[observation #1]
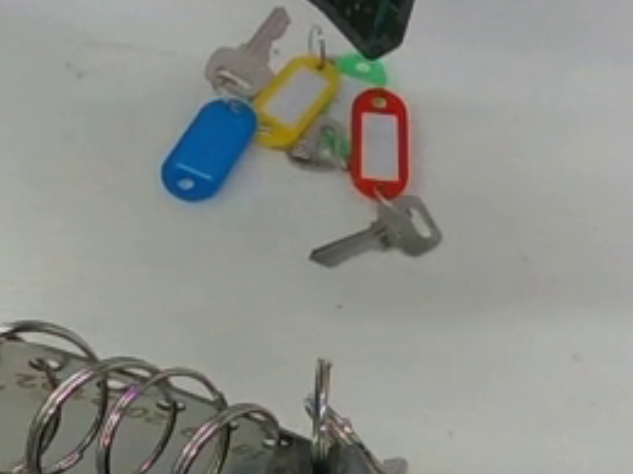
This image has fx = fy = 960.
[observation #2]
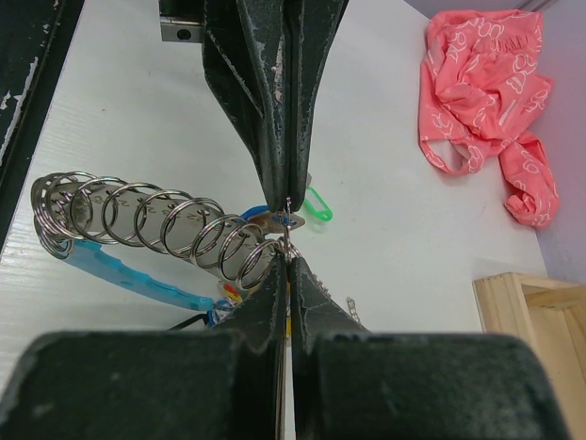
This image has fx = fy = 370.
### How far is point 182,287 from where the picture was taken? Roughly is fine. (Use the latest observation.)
26 cm

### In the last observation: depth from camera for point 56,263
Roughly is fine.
23 cm

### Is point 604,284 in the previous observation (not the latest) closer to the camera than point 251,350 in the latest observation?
no

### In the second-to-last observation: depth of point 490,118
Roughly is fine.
40 cm

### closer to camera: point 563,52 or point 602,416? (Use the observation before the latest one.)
point 602,416

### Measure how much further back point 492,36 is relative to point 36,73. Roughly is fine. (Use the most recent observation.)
33 cm

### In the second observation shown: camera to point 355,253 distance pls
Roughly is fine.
37 cm

